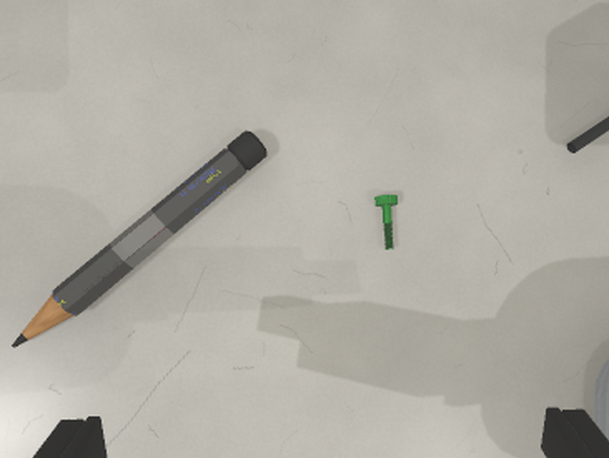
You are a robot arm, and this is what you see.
In this image, the depth of the pencil seen at <147, 233> is roughly 14.6 centimeters.
In this image, the depth of the bolt seen at <386, 217> is roughly 15.7 centimeters.
The depth of the spot at <195, 285> is 15.5 centimeters.
The spot at <55, 367> is at a depth of 14.9 centimeters.
The spot at <538, 257> appears at a camera distance of 16.5 centimeters.
